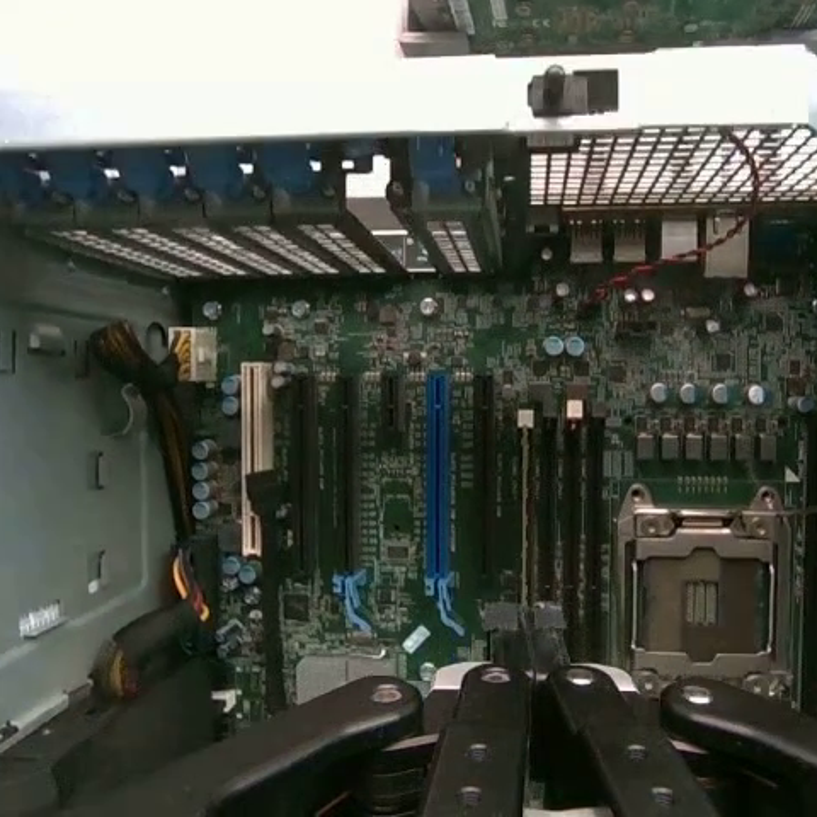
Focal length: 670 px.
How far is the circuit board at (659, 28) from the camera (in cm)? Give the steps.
True span ≈ 14.3 cm
Endpoints: (457, 28), (807, 28)
Span in pixels = 807 − 457 = 350 px
Depth = focal length × true span ÷ span in pixels = 670 × 14.3 ÷ 350 = 27.4 cm
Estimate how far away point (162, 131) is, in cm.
15.5
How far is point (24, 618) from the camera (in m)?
0.220
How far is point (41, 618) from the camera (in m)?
0.228
